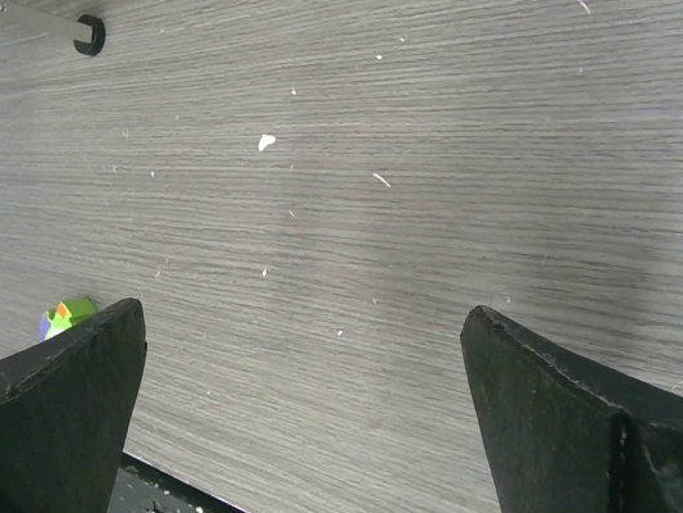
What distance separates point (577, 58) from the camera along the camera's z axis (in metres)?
0.191

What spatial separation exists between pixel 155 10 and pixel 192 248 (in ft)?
0.433

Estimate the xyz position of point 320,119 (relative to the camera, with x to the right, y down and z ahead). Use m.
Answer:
(-0.009, -0.061, 0.246)

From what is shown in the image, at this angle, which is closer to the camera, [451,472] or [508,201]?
[508,201]

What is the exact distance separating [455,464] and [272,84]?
0.185 m

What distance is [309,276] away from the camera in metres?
0.256

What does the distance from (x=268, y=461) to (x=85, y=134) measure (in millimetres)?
225

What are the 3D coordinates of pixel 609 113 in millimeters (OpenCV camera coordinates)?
(89, -48, 188)

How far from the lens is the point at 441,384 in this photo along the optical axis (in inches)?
8.91

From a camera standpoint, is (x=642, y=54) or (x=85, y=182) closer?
(x=642, y=54)

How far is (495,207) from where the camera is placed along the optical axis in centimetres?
21.0

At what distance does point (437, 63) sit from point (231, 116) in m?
0.108

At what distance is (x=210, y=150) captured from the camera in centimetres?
28.2

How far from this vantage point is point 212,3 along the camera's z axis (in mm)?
274

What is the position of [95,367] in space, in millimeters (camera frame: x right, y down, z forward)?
(-51, 23, 112)

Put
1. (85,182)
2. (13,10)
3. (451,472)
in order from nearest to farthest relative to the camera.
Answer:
(451,472) < (13,10) < (85,182)

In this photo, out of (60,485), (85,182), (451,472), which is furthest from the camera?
(85,182)

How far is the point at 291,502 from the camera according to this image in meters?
0.272

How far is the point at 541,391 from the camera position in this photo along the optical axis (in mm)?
100

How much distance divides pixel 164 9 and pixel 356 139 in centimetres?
14.2

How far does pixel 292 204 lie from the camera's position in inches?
10.14

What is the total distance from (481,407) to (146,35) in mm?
270

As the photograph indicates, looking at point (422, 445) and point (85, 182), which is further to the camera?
point (85, 182)
